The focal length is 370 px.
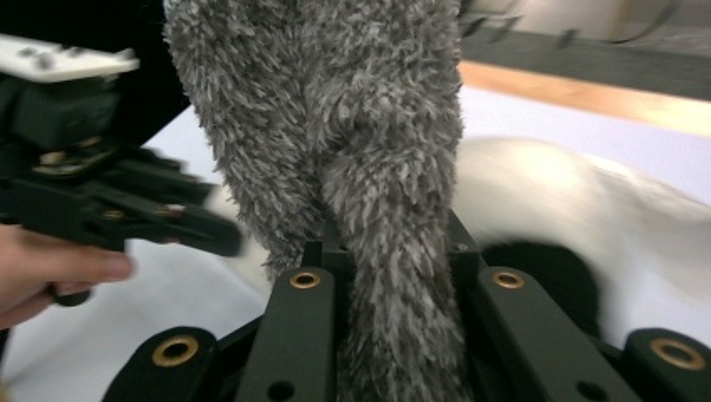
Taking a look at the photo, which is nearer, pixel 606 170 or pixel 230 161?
pixel 230 161

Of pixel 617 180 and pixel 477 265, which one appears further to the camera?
pixel 617 180

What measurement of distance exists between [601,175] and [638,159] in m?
0.034

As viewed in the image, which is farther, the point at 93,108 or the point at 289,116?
the point at 93,108

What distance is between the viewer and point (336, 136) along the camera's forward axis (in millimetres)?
80

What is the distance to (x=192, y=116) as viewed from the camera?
19.93 inches

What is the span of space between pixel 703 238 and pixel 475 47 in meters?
1.561

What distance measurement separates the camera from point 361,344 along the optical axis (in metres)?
0.072

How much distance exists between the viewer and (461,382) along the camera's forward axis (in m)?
0.068

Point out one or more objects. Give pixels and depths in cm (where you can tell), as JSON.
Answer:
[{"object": "cloth", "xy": [336, 126], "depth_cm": 8.0}, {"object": "panda", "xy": [570, 201]}]

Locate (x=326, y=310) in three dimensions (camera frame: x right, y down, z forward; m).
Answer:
(-0.005, 0.019, 0.063)

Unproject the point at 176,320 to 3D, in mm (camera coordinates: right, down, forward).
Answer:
(-159, 108, 324)

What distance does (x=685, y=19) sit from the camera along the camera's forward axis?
1.296 meters

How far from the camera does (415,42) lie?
0.076m

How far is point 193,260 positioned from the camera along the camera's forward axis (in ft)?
1.180

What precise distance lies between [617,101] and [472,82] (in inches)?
5.96

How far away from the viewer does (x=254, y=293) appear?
0.320m

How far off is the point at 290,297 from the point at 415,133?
0.134ft
